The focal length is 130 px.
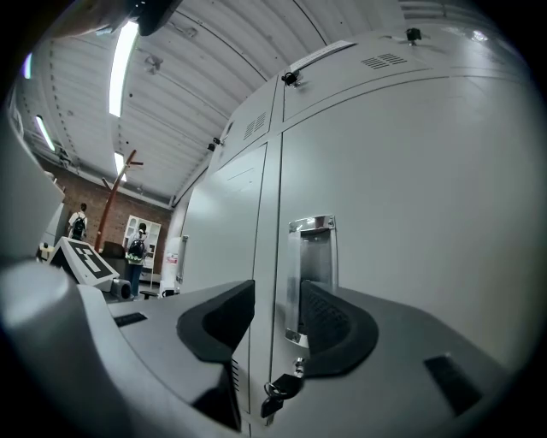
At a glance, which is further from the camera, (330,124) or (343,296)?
(330,124)

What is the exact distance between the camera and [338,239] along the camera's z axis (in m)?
0.090

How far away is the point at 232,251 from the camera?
16.4 centimetres

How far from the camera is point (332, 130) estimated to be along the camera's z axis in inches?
4.75

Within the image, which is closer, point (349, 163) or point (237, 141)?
point (349, 163)

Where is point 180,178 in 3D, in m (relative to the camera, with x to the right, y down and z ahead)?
(-2.286, -0.953, 2.661)

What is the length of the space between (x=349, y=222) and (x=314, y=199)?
38mm

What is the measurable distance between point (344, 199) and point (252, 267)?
11.3cm

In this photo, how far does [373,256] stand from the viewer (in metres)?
0.070

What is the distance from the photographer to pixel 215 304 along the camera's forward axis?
2.32 inches

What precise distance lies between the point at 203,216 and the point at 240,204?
0.116 m

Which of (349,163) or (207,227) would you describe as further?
(207,227)

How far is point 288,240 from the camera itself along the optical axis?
117 mm

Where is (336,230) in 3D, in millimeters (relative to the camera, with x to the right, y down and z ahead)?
(47, 10, 92)

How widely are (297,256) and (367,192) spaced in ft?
0.268

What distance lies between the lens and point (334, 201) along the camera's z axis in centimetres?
10.0

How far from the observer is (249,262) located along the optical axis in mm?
140
